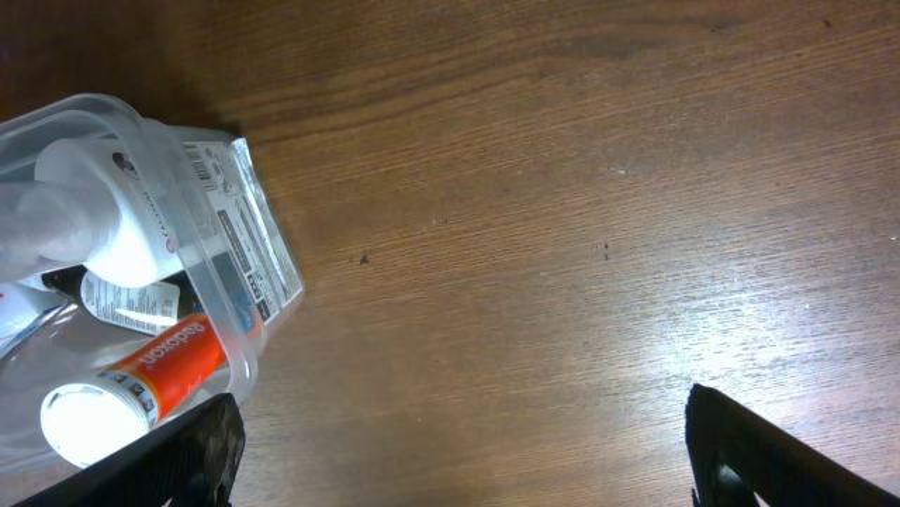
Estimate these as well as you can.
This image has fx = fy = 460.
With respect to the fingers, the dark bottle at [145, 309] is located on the left.
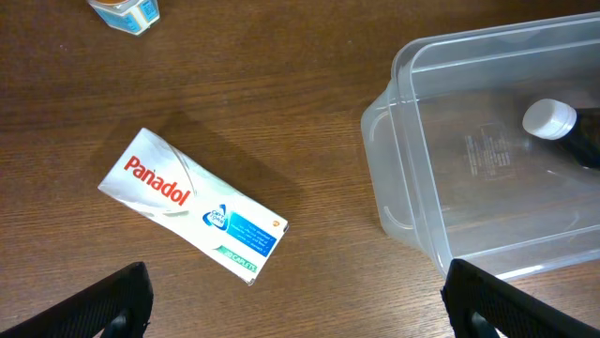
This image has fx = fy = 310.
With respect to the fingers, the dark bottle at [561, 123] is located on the right.
